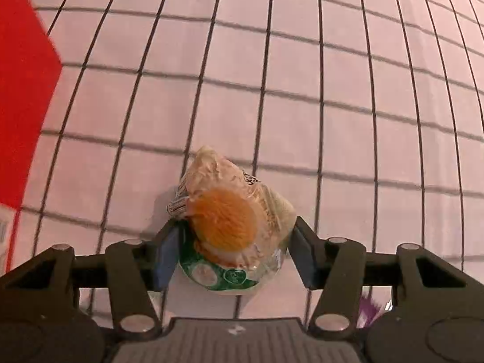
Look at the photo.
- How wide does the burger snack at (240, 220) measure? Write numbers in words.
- Two inches
